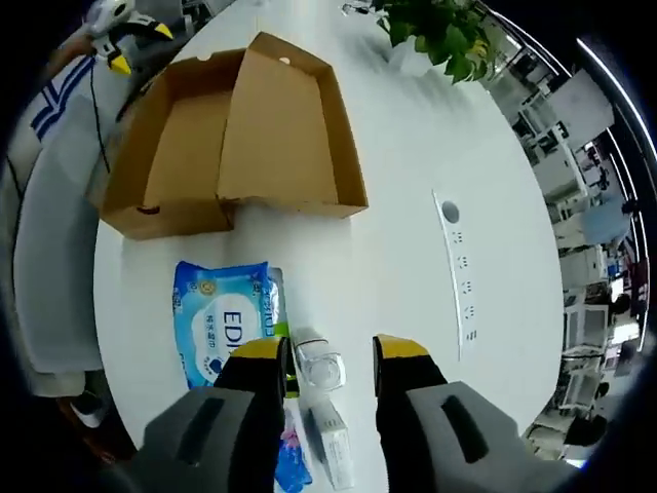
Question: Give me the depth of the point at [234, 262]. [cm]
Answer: 23.9 centimetres

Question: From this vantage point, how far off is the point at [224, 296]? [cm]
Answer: 19.1 centimetres

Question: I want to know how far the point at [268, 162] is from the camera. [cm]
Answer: 20.9 centimetres

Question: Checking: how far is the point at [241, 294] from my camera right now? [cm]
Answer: 19.5 centimetres

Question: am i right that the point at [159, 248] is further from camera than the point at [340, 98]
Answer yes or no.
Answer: no

